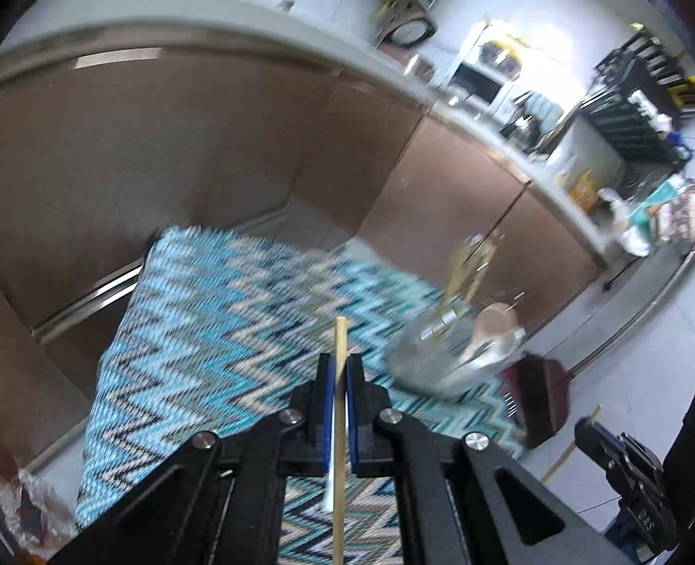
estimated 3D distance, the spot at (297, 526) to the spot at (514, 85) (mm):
1719
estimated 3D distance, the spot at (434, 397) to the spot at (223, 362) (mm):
284
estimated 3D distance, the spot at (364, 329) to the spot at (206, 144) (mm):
340
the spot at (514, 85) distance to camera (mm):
968
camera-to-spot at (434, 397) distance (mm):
361
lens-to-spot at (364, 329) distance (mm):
392
